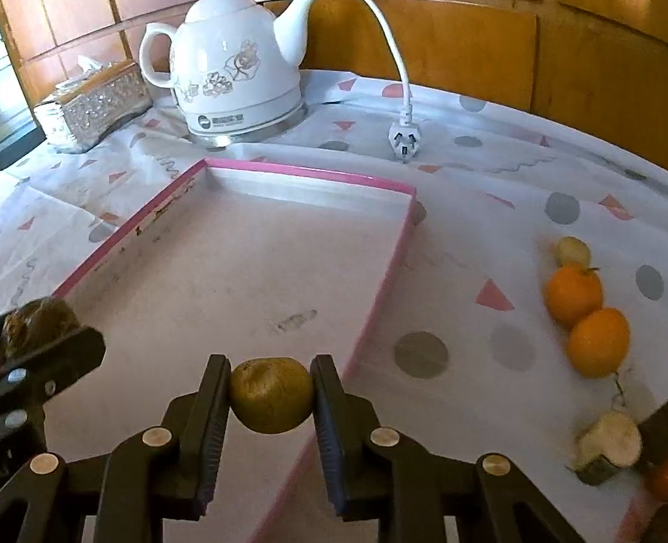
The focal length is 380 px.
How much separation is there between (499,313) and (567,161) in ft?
0.753

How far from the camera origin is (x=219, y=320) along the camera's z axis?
21.2cm

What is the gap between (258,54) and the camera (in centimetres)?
33.4

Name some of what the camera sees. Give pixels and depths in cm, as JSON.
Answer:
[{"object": "small yellow-green fruit", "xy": [271, 395], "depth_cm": 9.9}]

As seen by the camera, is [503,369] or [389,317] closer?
[503,369]

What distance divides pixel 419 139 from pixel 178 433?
330 mm

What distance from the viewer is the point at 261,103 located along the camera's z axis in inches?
14.54

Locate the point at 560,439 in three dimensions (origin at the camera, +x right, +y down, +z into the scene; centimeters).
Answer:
(12.0, 8.5, 15.5)

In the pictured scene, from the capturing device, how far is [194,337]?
0.668 feet

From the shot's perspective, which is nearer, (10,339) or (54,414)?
(10,339)

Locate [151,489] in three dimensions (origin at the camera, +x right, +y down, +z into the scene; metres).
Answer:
(-0.033, 0.043, 0.058)

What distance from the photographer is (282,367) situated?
0.347 ft

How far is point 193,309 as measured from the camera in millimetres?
219

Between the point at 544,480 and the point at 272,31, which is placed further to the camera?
the point at 272,31

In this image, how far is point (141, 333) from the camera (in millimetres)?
205

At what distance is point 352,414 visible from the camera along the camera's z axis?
0.291 ft

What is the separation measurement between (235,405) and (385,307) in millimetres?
131

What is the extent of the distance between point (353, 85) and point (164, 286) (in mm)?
331
